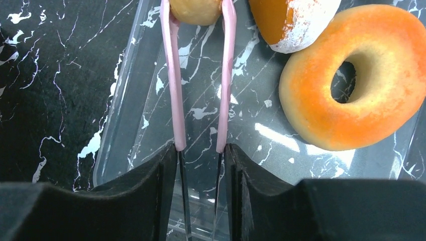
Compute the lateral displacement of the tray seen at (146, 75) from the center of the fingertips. left: 1.8 in
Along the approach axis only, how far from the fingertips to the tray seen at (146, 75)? 2.6 in
